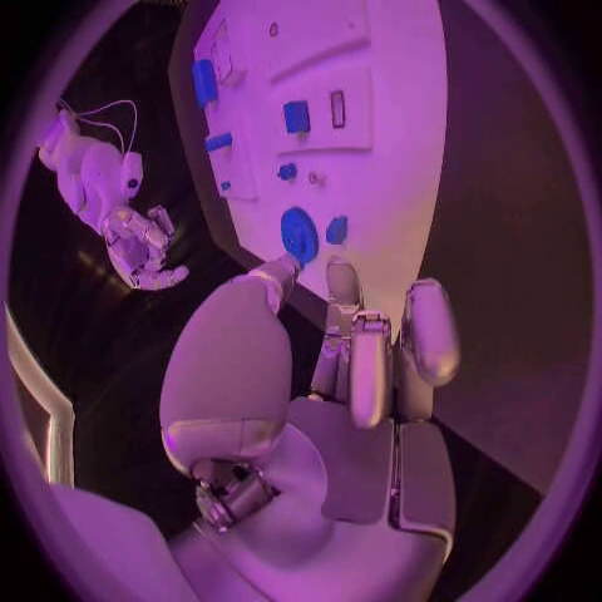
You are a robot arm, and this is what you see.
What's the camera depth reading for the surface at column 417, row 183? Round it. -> approximately 10 centimeters
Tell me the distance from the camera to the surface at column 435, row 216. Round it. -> approximately 10 centimeters
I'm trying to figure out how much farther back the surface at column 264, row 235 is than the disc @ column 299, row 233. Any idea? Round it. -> approximately 11 centimeters
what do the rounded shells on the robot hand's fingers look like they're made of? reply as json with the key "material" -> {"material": "plastic or metal"}
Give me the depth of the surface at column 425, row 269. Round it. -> approximately 13 centimeters
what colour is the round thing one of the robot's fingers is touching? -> it's blue.
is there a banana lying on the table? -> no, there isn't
